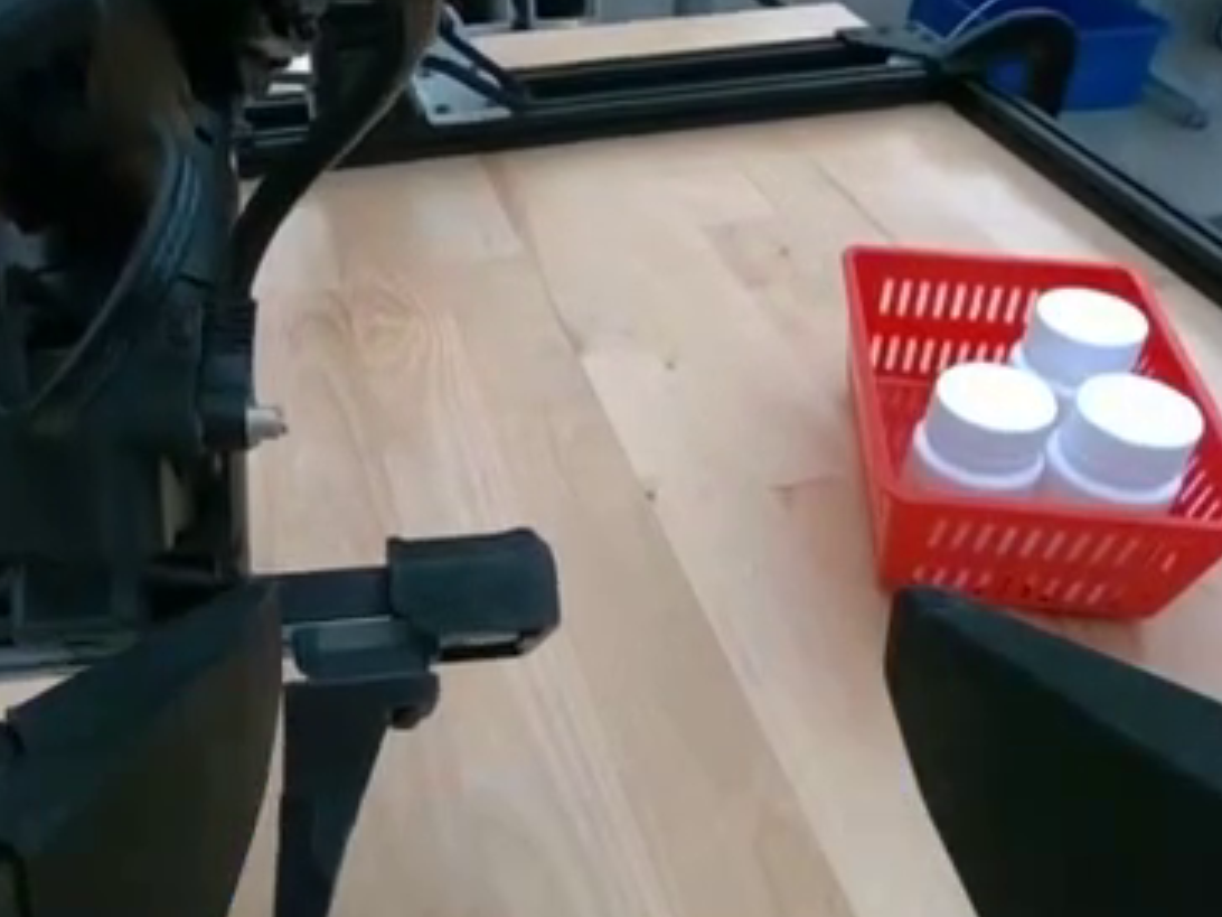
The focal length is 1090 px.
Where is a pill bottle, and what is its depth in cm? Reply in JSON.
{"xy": [1086, 337], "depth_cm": 35.8}
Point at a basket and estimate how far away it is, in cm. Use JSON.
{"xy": [1049, 555], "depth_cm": 33.8}
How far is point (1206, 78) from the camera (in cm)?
278.9
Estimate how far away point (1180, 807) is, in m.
0.067
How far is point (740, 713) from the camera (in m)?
0.335
